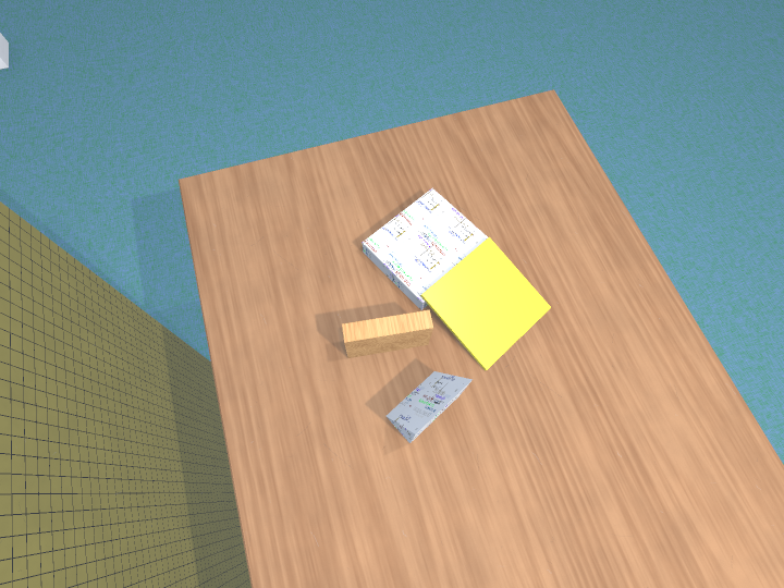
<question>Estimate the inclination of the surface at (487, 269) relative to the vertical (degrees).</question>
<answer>76°.</answer>
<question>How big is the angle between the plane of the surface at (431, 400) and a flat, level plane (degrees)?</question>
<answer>66°.</answer>
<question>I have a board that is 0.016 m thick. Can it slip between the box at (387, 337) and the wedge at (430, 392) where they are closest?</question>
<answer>Yes.</answer>
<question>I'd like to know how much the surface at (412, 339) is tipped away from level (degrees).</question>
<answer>90°.</answer>
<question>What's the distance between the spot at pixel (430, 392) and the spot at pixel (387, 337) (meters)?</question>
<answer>0.073 m.</answer>
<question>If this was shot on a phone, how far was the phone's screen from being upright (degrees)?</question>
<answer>67°.</answer>
